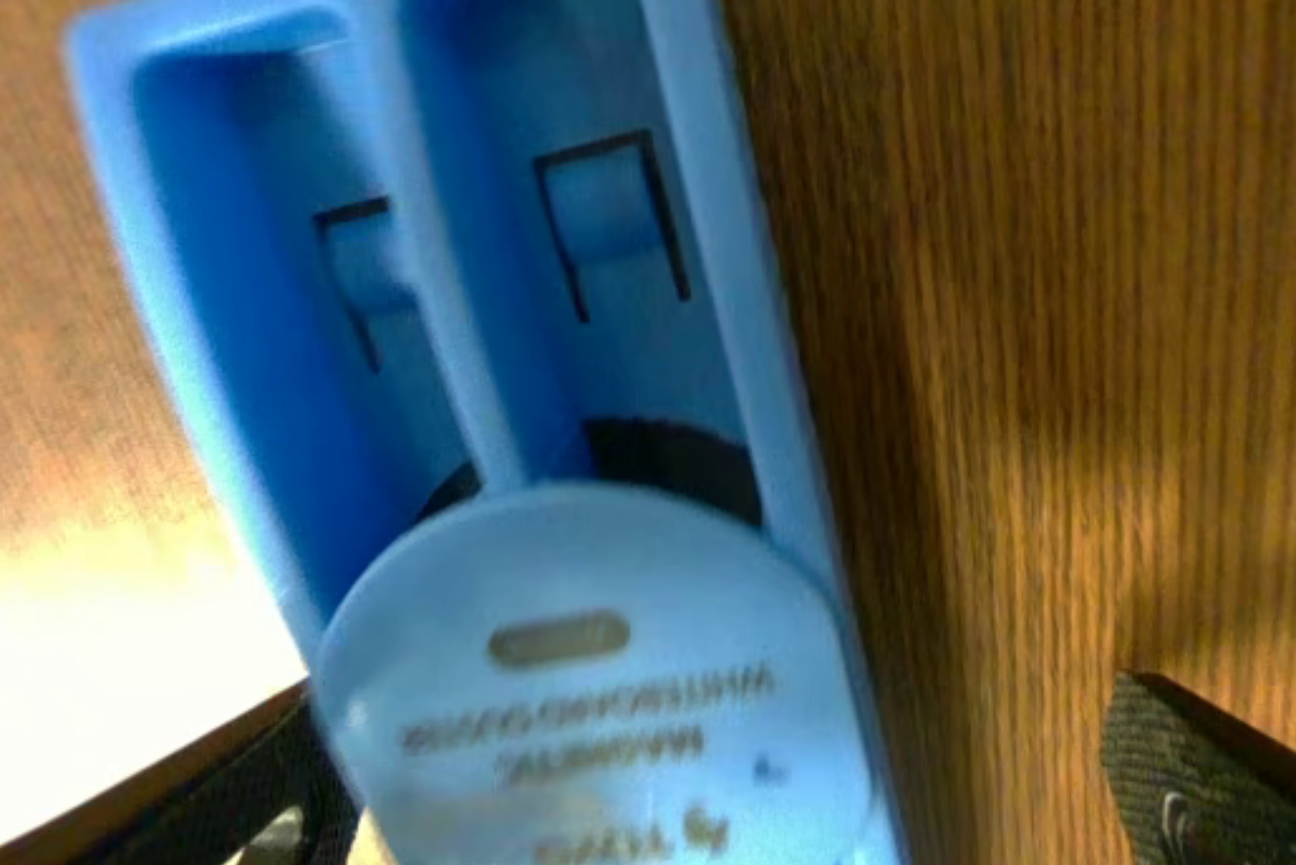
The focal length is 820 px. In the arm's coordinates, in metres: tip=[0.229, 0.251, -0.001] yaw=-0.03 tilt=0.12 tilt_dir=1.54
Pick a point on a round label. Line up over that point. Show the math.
Round label: pixel (581, 679)
Going straight down, the gripper lands at: (742, 711)
Error right in the image ≈ -0.015 m
Error up in the image ≈ 0.017 m
Image right, in the arm's axes = (cos(yaw), sin(yaw)) = (cos(-0.03), sin(-0.03)) = (1.000, -0.030)
Image up, in the arm's axes = (-sin(yaw), cos(yaw)) = (0.030, 1.000)
Move = error right × image right + error up × image up = -0.015 × (1.000, -0.030) + 0.017 × (0.030, 1.000) = (-0.014, 0.017) m
Target = tip + move = (0.229, 0.251) + (-0.014, 0.017) = (0.215, 0.268) m
Length of the move = √((-0.014)² + 0.017²) = 0.022 m
Lined up already (within 0.02 m)? 0.022 ≥ 0.02, so no
